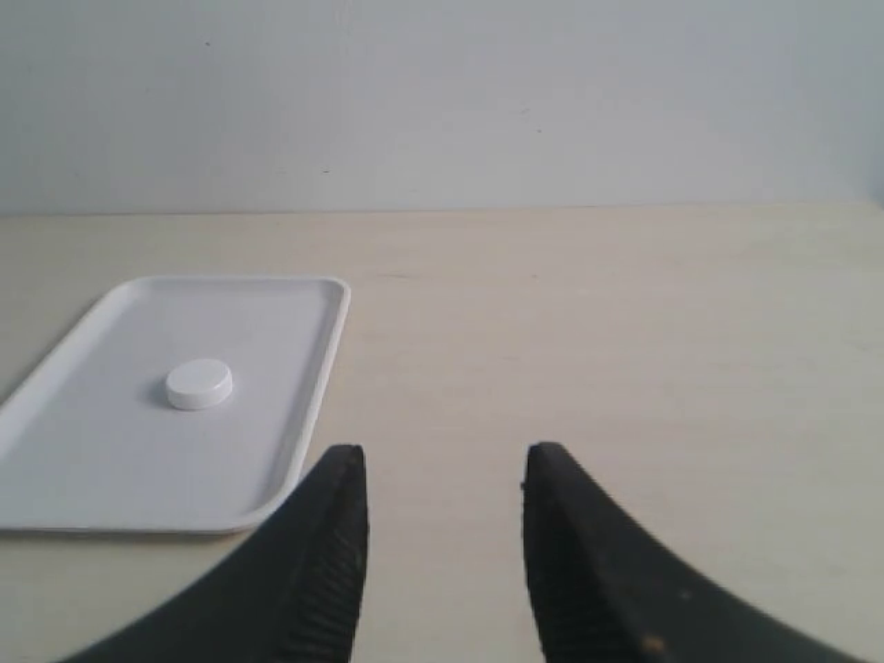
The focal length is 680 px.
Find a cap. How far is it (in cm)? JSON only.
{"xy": [200, 383], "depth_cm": 43.3}
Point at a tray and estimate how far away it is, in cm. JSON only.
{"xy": [297, 416], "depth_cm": 41.7}
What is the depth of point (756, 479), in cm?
37.0
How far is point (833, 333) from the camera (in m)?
0.489
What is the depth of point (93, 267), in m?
0.596
